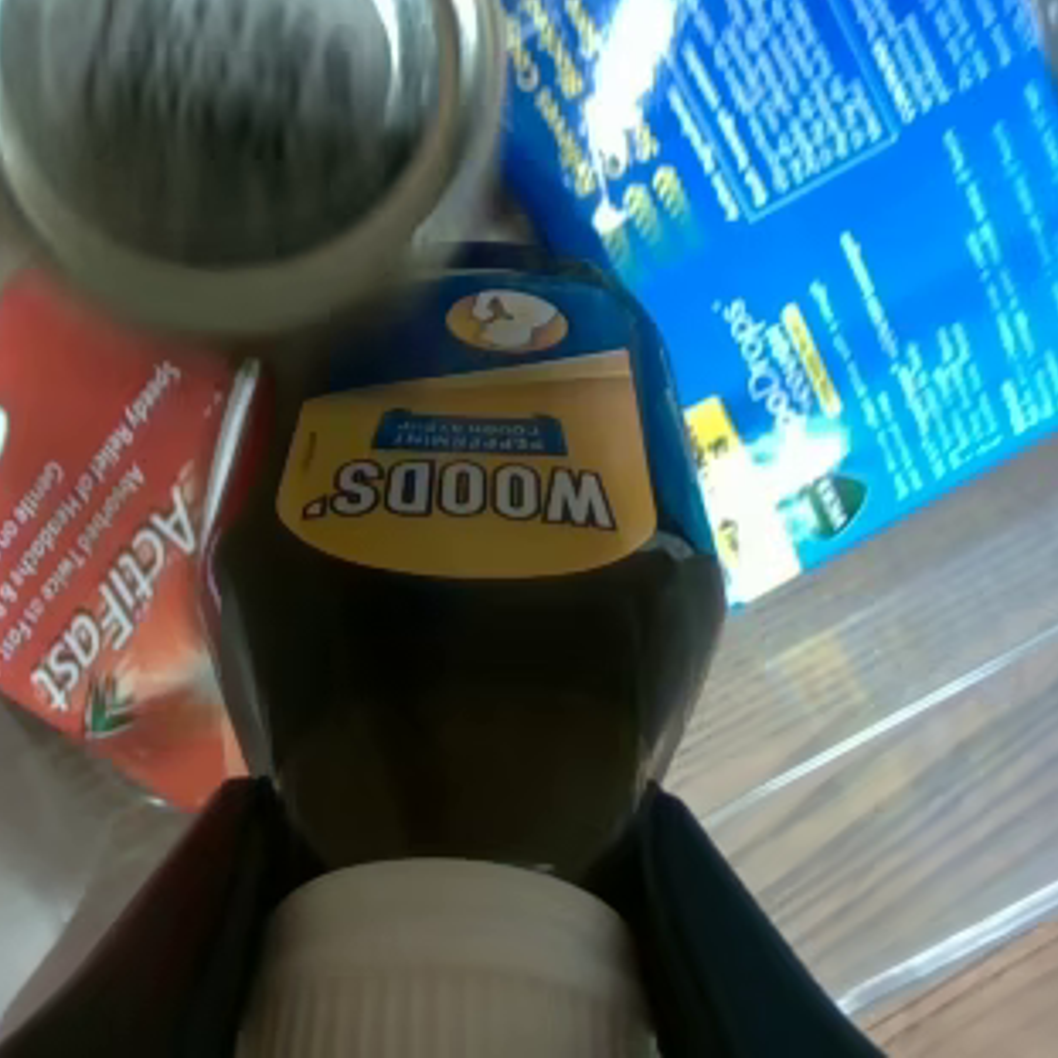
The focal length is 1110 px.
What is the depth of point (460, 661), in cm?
8.2
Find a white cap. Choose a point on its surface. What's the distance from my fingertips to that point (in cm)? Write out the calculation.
Where the fingertips would meet: pixel (434, 840), depth ≈ 9.5 cm
White cap: pixel (450, 957), depth ≈ 6.8 cm
Ahead = object depth - fingertip depth = 6.8 - 9.5 = -2.7 cm
Right of the fingertips ≈ 0.1 cm
Down from the fingertips ≈ -0.2 cm
Total distance = √(ahead² + right² + down²) = √((-2.7)² + 0.1² + (-0.2)²) = 2.7 cm
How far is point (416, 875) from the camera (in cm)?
7.2
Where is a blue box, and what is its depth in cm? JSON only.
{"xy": [790, 134], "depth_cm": 15.3}
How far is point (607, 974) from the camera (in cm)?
7.1
